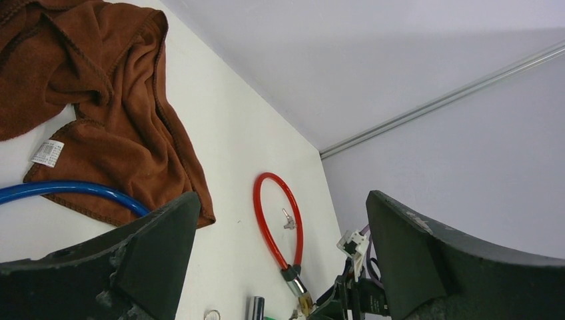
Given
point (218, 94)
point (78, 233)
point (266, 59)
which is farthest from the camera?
point (266, 59)

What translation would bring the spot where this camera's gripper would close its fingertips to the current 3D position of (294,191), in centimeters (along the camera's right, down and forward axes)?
(2.1, 5.8, 56.9)

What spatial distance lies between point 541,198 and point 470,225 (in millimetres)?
181

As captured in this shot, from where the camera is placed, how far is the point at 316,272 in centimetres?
64.1

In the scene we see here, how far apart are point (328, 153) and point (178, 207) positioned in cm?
101.8

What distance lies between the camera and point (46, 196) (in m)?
0.245

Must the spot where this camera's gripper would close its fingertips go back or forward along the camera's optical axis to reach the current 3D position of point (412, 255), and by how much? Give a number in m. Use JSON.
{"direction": "back", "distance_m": 0.054}

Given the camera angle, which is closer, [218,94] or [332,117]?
[218,94]

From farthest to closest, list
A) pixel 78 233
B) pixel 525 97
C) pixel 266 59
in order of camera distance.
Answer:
pixel 525 97 → pixel 266 59 → pixel 78 233

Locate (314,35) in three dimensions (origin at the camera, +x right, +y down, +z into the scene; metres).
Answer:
(0.065, -0.300, 0.688)

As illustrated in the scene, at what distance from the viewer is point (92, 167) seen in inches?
11.08

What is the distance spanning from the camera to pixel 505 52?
2.751 ft

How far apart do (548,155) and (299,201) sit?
2.271 ft

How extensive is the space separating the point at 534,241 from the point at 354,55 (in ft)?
2.169

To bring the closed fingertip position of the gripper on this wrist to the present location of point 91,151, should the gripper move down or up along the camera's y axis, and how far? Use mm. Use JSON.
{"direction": "up", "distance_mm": 28}

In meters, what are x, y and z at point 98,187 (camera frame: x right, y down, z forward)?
(-0.182, 0.025, 0.276)

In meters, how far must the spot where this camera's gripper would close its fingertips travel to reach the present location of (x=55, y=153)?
0.237

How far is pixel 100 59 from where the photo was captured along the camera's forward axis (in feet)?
1.073

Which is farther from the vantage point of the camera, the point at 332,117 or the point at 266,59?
the point at 332,117

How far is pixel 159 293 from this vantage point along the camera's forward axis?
10.1cm

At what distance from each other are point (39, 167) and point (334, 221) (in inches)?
29.84

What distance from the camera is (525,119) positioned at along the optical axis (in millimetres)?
834

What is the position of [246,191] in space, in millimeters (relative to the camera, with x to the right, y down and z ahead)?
(-75, 56, 526)

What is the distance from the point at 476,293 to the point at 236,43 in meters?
0.697

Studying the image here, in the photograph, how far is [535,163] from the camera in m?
0.784

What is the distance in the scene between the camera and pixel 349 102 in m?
0.910

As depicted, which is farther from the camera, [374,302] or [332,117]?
[332,117]
